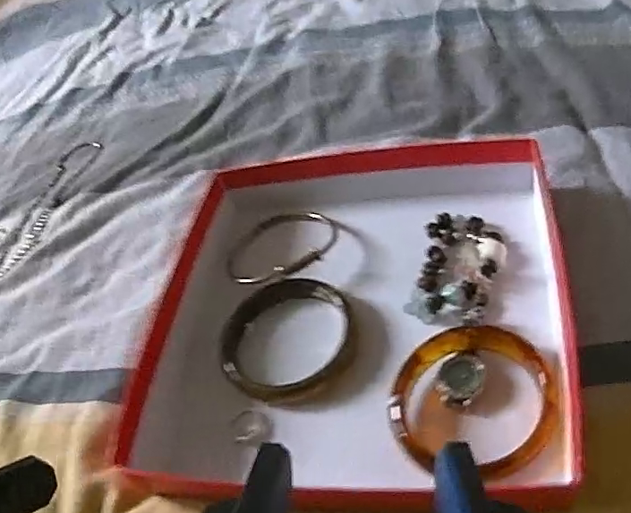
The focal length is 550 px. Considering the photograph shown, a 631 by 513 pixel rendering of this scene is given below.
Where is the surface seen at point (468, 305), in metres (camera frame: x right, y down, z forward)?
(0.079, 0.025, 0.275)

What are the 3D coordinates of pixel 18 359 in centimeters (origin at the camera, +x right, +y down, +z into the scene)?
(-20.8, 6.6, 33.7)

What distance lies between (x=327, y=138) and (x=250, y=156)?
0.205ft

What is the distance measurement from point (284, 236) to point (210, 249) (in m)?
0.048

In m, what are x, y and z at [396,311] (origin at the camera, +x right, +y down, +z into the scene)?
(0.043, 0.029, 0.289)

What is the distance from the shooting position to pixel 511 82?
41.9 centimetres

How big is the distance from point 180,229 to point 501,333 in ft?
0.790

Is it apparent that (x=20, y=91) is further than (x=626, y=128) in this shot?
Yes

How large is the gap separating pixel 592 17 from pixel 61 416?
0.601m

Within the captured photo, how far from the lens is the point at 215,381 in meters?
0.288

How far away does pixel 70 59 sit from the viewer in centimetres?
79.2

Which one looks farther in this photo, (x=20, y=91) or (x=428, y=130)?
(x=20, y=91)

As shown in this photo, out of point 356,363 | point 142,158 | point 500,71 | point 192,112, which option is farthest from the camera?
point 192,112

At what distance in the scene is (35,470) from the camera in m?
0.153

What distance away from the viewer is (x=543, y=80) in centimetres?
41.4

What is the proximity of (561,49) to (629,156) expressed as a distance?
6.94 inches

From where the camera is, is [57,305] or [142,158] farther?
[142,158]

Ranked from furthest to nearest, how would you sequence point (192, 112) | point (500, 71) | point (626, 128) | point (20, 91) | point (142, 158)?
1. point (20, 91)
2. point (192, 112)
3. point (142, 158)
4. point (500, 71)
5. point (626, 128)

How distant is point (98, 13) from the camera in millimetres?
1011

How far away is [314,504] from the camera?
0.210 m

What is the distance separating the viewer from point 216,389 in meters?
0.285

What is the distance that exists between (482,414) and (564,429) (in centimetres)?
3.9

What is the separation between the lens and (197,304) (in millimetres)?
316
